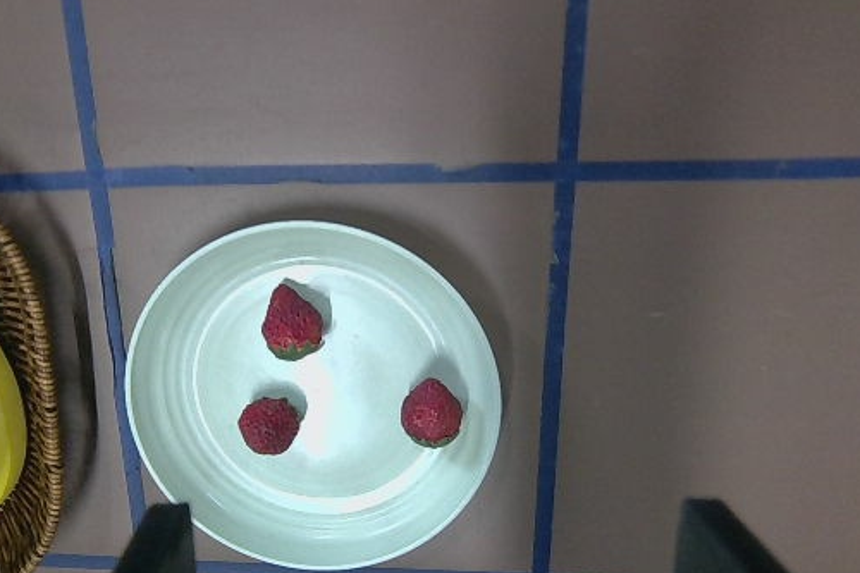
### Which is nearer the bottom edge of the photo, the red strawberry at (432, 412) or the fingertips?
The fingertips

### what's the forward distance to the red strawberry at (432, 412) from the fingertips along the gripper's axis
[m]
0.240 m

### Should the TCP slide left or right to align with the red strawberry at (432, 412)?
Right

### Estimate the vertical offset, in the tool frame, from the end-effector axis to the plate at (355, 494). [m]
0.113 m down

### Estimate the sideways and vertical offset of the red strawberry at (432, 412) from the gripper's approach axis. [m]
0.012 m to the right and 0.054 m down

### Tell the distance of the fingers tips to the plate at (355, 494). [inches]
11.7 in

